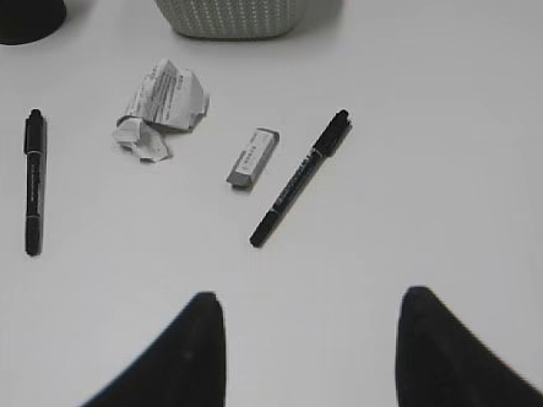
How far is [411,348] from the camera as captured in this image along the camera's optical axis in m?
0.10

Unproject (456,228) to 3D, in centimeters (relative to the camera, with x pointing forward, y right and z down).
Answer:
(39.8, 12.5, 1.7)

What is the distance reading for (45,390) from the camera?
357 mm

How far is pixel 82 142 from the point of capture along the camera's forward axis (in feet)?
1.58

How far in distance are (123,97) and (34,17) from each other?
123 millimetres

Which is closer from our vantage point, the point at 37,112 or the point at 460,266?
the point at 460,266

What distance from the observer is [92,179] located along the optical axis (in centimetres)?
45.6

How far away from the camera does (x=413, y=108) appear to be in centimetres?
47.3

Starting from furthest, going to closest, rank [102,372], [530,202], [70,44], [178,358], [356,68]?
[70,44] → [356,68] → [530,202] → [102,372] → [178,358]

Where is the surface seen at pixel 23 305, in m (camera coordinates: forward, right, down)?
(0.394, -0.155, 0.065)

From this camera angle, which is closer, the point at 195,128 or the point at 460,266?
the point at 460,266

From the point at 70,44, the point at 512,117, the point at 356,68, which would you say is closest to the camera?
the point at 512,117

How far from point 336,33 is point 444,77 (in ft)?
0.36

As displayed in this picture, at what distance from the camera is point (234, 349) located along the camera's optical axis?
0.36 meters

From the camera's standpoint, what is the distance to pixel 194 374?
3.72 inches

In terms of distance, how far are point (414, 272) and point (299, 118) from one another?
0.540 feet

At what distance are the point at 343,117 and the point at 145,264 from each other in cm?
18.3

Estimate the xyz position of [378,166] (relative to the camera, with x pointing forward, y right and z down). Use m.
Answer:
(0.439, 0.079, -0.028)

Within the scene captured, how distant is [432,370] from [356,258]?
30.2 centimetres

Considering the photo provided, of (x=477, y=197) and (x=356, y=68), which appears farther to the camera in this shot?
(x=356, y=68)

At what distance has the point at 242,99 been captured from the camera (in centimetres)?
49.7

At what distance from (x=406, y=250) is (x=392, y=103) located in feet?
0.47

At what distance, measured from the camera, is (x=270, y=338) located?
0.36m
